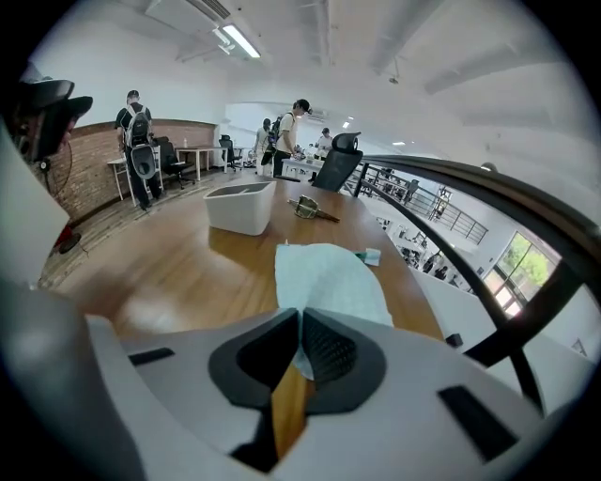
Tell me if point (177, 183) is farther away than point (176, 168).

yep

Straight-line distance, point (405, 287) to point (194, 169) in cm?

456 centimeters

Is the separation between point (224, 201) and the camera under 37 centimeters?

yep

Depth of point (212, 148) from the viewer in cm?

277 centimeters

